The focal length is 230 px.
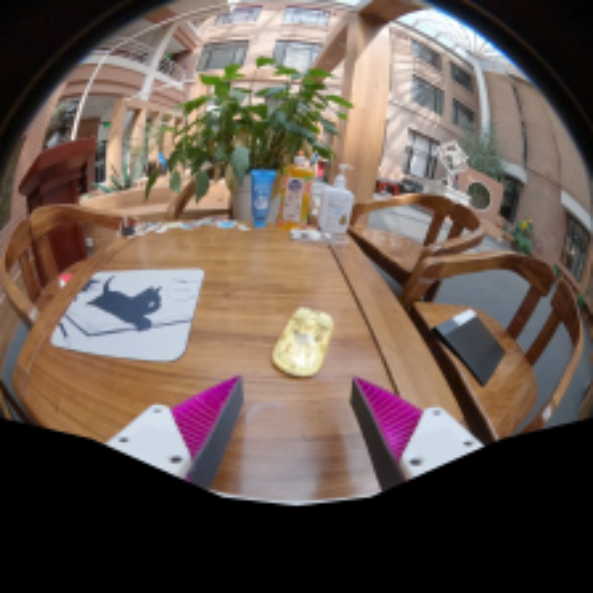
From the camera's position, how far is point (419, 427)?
8.3 centimetres

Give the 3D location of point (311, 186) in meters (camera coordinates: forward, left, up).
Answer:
(0.556, -0.037, 0.284)

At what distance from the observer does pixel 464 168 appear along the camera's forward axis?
3999 millimetres

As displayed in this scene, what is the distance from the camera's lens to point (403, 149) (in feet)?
17.329

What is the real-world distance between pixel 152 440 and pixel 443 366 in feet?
2.134

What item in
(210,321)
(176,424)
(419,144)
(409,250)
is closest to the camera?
(176,424)

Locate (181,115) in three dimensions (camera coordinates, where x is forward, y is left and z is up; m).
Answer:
(4.523, 3.430, 5.364)

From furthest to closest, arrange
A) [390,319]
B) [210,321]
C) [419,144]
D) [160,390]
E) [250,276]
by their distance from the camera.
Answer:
[419,144]
[250,276]
[390,319]
[210,321]
[160,390]

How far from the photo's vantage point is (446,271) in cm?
65.8

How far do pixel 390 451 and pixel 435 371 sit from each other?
0.767ft

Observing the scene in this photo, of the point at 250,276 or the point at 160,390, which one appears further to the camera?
the point at 250,276

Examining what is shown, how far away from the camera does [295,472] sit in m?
0.148

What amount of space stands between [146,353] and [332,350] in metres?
0.224

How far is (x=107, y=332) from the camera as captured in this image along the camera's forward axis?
0.231m

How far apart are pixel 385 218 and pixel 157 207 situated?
303.3 centimetres

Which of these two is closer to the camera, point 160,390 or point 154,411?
point 154,411

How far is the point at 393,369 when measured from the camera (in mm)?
253

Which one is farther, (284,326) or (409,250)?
(409,250)

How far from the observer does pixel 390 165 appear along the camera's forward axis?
18.303 ft

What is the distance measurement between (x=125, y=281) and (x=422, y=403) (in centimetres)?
48.6

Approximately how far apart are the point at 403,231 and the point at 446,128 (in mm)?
5885

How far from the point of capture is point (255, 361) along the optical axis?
24.6 cm

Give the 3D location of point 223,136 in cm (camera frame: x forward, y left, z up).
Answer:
(78.1, 31.4, 68.4)
